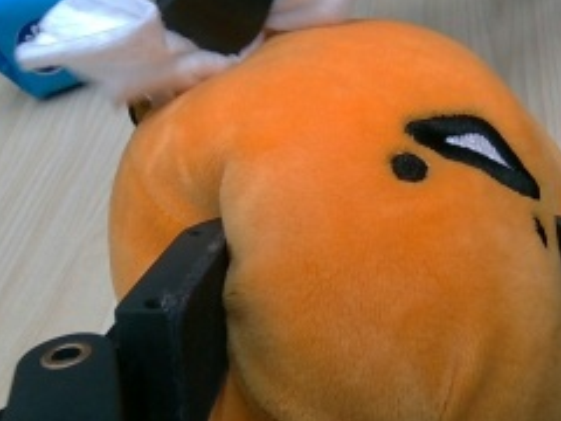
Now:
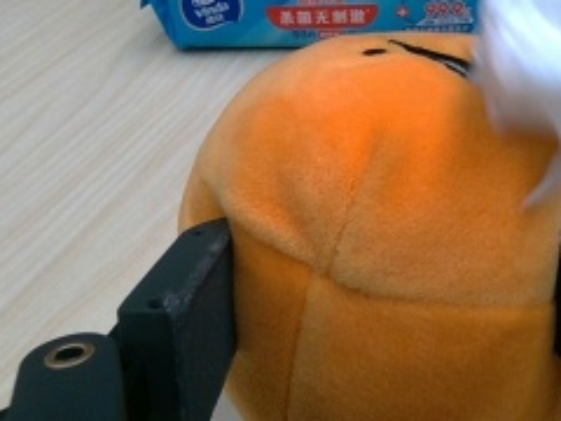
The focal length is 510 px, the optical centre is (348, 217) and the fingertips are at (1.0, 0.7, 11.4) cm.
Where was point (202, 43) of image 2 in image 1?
[59, 85]
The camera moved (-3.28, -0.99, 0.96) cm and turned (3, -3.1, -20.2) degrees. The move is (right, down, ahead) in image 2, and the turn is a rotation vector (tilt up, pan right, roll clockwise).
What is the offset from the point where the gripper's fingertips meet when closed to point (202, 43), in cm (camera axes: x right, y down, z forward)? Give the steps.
Same point in image 1: (59, 85)
Lens distortion: small
Without the rotation = (59, 85) rotated by (-3, 3.1, 20.2) degrees = (154, 33)
Disparity in x = 154 - 202 = -48 px
Pixels from centre = 154 - 348 = -194 px
Depth = (focal length · move right - pixels from centre · move ahead) / disparity = (510 · (-3.28) - (-194) · 0.96) / (-48) = (-1672.8 - (-186.24)) / (-48) = -1486.56 / (-48) = 31.0 cm
Right of the camera = (x - centre x) · depth / focal length = (202 - 348) · 31.0 / 510 = -8.9 cm
Down from the camera = (y - centre y) · depth / focal length = (43 - 217) · 31.0 / 510 = -10.6 cm
Offset = (right, down, depth) - fingertips = (-8.9, -10.6, 31.0) - (1.0, 0.7, 11.4) = (-9.9, -11.3, 19.6) cm
Would the fingertips close on that exact spot? no
